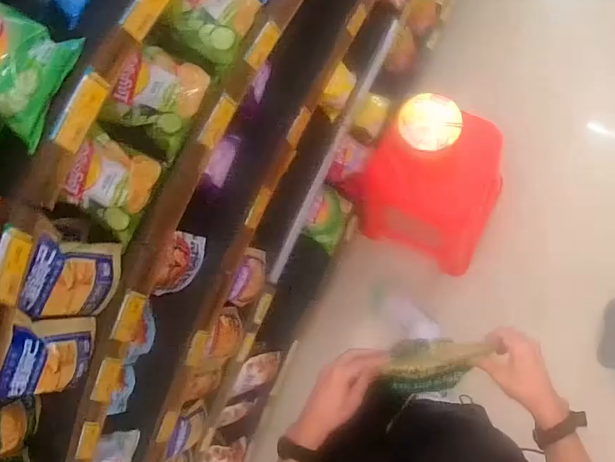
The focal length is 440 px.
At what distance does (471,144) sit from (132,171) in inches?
29.60

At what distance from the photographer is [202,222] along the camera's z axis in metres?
0.905

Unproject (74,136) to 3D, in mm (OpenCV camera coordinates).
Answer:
(-262, -93, 424)

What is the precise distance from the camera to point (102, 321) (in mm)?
622

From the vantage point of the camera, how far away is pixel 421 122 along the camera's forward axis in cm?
93.5

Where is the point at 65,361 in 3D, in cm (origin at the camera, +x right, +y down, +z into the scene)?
(-35.3, 19.6, 53.9)

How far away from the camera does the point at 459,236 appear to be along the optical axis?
1139 millimetres

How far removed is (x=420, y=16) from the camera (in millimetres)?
1395

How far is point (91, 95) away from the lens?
1.397ft

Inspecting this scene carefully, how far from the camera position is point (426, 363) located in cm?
54.8

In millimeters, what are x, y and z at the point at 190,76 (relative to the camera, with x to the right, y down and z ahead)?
(-184, -224, 612)

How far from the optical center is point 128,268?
64.0cm

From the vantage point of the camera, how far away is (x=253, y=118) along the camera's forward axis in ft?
3.029
